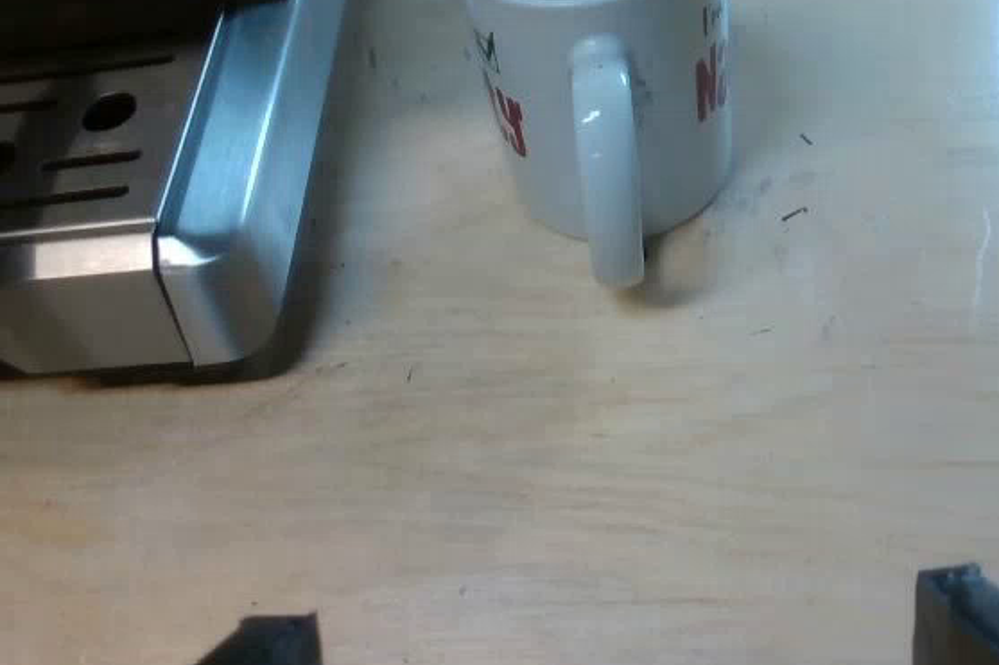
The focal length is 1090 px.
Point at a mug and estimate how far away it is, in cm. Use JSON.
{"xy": [610, 83], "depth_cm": 30.0}
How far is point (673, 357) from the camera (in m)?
0.35
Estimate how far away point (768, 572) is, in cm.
30.1
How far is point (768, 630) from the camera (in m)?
0.29
